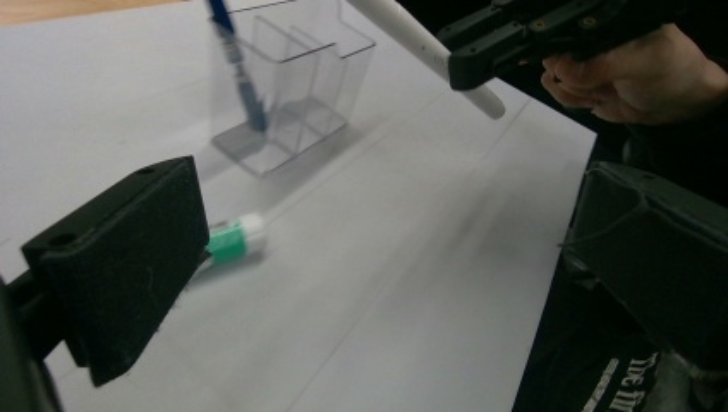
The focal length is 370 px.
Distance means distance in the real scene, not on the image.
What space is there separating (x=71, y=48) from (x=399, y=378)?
1.261 ft

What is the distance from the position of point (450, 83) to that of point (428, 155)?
18.6 cm

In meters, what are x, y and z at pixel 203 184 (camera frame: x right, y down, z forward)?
(-0.118, -0.016, 0.273)

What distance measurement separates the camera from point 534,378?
0.262m

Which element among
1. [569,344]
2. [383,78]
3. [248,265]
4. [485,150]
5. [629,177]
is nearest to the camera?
[629,177]

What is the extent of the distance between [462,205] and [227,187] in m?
0.206

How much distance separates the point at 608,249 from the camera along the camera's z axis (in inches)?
3.02

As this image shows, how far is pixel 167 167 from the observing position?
7.8 cm

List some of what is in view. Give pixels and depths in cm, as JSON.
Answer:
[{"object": "tube", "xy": [234, 239], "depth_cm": 22.6}]

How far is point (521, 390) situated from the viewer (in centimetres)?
24.2

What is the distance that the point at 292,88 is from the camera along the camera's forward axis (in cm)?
25.2

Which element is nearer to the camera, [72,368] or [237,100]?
[72,368]

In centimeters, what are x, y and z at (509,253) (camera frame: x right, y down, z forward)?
(12.7, 4.1, 32.7)

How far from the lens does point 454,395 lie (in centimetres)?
22.7

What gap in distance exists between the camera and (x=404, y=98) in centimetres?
44.4

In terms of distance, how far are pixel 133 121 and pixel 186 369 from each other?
205 mm

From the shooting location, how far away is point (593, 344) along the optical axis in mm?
295

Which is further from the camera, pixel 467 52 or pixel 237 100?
pixel 237 100
